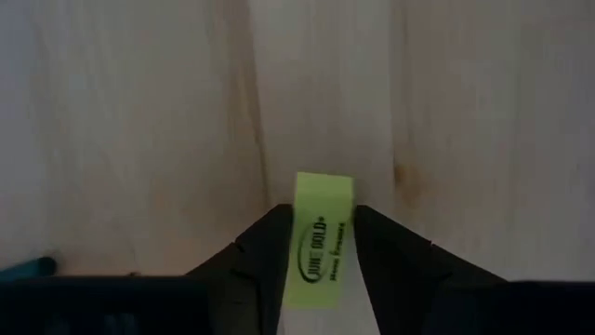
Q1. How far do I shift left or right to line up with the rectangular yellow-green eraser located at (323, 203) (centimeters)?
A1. 0.2 to the left

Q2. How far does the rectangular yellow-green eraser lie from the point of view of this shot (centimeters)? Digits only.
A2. 10.5

